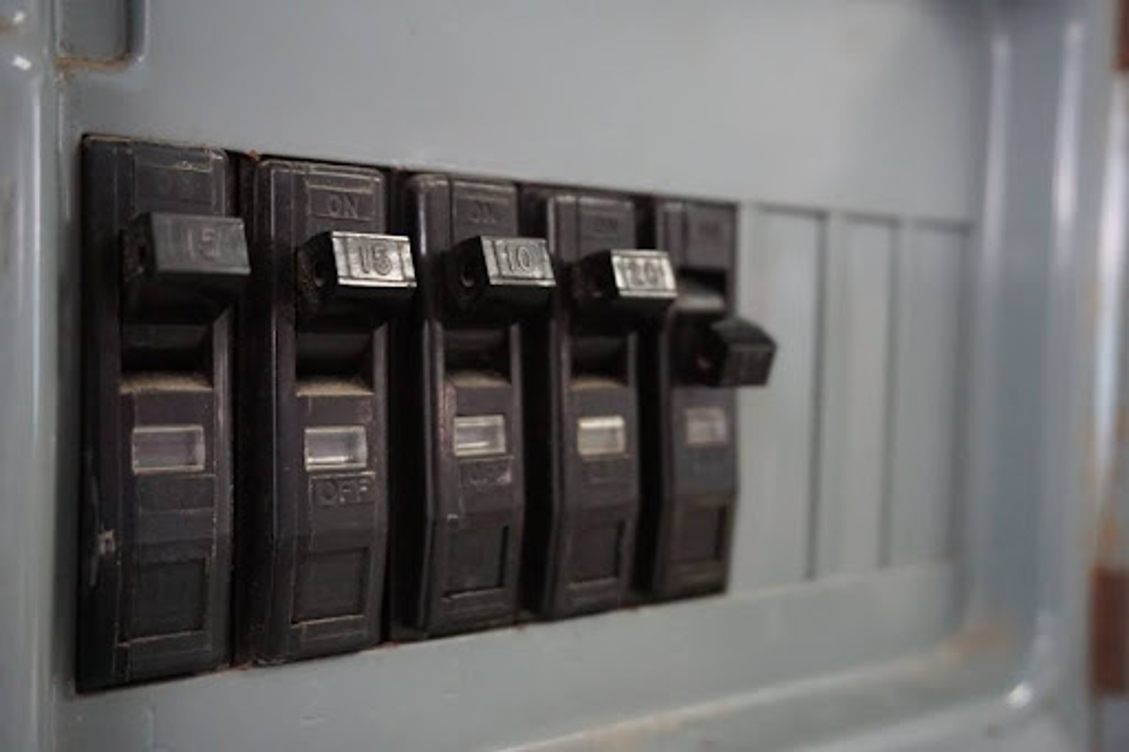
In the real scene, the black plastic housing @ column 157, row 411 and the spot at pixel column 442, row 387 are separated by 3.9 cm, point to point.
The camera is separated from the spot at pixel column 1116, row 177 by 32.4 cm.
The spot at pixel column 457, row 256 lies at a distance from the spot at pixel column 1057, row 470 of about 13.4 cm.
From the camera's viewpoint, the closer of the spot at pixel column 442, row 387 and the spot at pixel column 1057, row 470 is the spot at pixel column 442, row 387.
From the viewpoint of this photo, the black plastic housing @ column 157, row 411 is 22.3 cm away.
